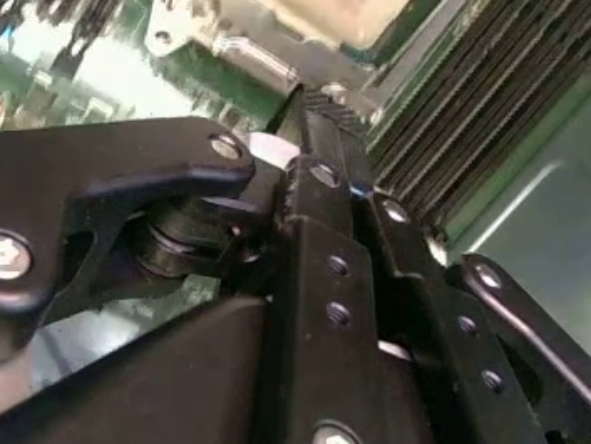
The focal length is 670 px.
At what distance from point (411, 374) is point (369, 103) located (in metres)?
0.121

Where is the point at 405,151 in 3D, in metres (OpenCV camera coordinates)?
(0.035, -0.023, 0.213)

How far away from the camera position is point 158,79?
0.195 metres

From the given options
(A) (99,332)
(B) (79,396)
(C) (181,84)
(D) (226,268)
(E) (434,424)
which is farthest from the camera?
(A) (99,332)

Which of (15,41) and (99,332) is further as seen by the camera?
(99,332)

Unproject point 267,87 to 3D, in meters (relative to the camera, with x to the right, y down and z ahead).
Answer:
(-0.009, -0.041, 0.200)

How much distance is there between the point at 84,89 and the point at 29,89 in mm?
16

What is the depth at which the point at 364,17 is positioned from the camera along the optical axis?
18.3 centimetres

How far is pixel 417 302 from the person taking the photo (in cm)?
10.2

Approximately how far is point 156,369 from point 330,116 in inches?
3.95

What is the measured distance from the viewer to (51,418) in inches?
2.47

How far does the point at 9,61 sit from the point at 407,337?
14.7 centimetres

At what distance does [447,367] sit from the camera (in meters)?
0.089

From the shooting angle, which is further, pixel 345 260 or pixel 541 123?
pixel 541 123

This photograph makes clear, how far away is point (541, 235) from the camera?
205 millimetres

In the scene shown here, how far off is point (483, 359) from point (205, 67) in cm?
13.1

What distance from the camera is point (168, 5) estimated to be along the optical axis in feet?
0.592

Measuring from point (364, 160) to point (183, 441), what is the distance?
9.5cm

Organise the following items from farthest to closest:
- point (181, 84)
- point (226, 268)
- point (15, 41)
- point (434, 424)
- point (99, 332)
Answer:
point (99, 332), point (181, 84), point (15, 41), point (226, 268), point (434, 424)

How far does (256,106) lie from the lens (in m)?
0.203

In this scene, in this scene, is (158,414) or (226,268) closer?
(158,414)

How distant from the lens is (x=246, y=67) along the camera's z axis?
7.52 inches

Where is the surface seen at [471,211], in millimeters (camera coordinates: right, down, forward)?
(59, -4, 227)
